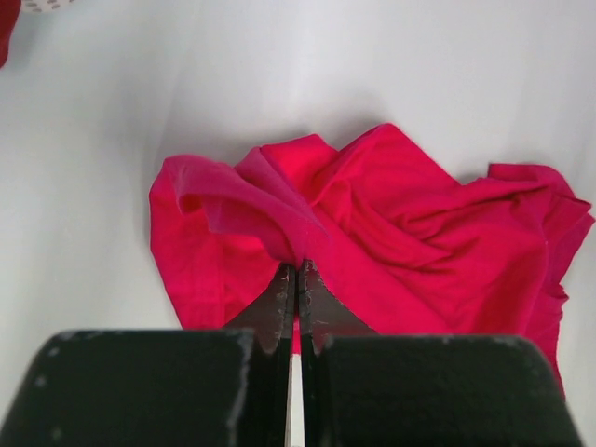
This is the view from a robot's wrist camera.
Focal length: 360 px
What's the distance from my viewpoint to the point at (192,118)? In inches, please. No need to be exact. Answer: 11 inches
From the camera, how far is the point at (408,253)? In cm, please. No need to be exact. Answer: 36 centimetres
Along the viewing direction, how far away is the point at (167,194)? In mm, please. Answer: 268 millimetres
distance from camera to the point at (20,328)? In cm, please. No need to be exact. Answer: 26 centimetres
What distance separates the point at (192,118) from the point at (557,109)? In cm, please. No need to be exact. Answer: 41 centimetres
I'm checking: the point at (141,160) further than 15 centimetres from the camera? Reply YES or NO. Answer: YES
